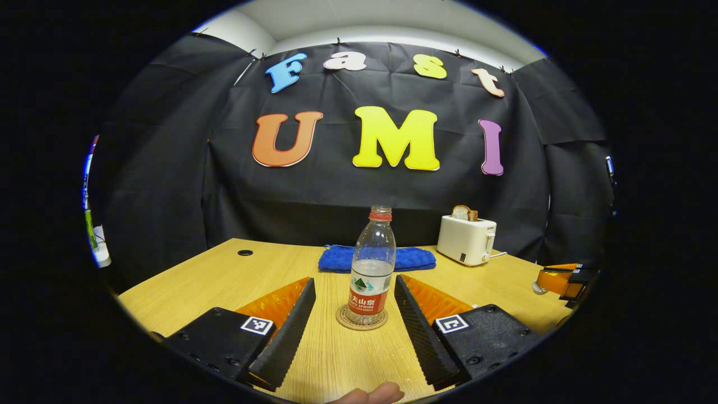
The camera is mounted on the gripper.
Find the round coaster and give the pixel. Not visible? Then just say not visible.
x=362, y=325
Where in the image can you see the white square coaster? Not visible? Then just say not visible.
not visible
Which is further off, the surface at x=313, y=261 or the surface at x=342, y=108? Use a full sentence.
Of the surface at x=313, y=261 and the surface at x=342, y=108, the one sitting further away is the surface at x=342, y=108.
